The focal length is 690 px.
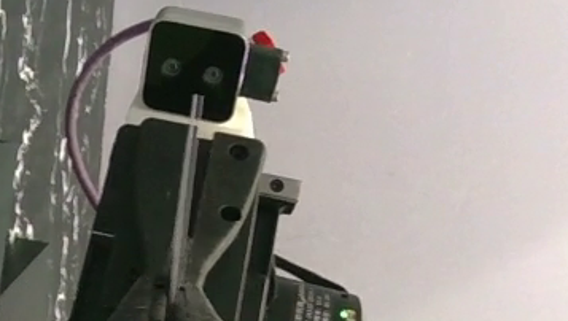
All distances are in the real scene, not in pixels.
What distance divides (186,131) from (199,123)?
3.6 centimetres

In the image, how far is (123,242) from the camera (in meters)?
0.252

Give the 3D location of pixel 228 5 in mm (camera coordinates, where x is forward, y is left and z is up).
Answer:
(711, 59, 157)

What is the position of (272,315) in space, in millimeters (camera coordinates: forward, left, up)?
(330, 6, -75)

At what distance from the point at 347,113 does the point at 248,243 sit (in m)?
0.487

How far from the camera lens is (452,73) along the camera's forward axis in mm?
725

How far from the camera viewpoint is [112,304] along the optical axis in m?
0.246

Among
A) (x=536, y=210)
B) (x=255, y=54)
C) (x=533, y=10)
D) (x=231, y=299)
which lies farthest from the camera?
(x=536, y=210)

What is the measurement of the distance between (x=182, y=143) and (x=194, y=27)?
0.176 ft

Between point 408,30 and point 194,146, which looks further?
point 408,30

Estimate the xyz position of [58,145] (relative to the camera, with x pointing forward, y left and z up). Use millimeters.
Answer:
(565, 192, 13)

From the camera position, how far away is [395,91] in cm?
73.2

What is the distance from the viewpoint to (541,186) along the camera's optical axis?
0.753 m

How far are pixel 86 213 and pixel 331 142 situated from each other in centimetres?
27.0

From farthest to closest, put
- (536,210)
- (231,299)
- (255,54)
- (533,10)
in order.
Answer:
1. (536,210)
2. (533,10)
3. (255,54)
4. (231,299)

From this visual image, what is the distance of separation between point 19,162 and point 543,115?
0.514 meters

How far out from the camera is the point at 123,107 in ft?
2.443

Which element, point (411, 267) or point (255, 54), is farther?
point (411, 267)

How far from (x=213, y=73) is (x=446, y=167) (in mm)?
496

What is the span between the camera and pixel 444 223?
30.28 inches

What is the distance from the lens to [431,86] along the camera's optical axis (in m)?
0.729

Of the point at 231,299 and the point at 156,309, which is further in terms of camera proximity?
the point at 231,299

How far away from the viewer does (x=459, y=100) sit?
2.401 feet
